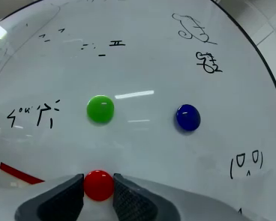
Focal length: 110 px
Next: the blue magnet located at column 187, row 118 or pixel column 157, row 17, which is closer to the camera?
The blue magnet located at column 187, row 118
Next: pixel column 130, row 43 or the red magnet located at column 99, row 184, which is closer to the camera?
The red magnet located at column 99, row 184
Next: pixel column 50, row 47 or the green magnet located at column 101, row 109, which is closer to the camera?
The green magnet located at column 101, row 109
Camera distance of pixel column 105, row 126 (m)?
0.113 meters
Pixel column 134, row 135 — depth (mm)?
115 millimeters
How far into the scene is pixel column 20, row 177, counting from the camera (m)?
0.072 meters
